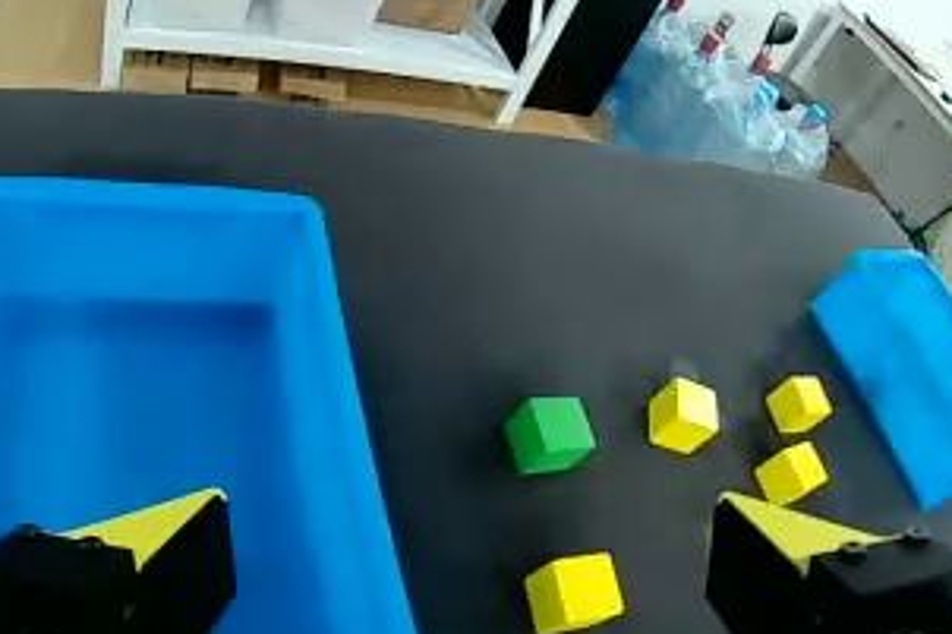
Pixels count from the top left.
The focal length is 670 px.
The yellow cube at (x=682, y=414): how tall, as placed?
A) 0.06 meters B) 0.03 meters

B

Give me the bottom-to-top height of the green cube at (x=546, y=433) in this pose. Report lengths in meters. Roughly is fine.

0.03 meters

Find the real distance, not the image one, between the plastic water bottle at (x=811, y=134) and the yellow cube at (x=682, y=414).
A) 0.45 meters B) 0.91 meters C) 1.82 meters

C

